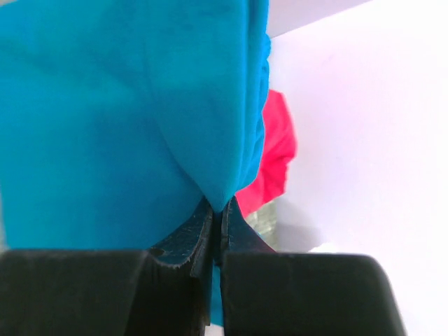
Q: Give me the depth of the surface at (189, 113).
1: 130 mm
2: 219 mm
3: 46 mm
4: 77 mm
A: 1
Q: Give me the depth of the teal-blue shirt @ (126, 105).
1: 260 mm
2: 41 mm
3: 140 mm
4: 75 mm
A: 3
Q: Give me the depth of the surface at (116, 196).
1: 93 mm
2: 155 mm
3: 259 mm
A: 2
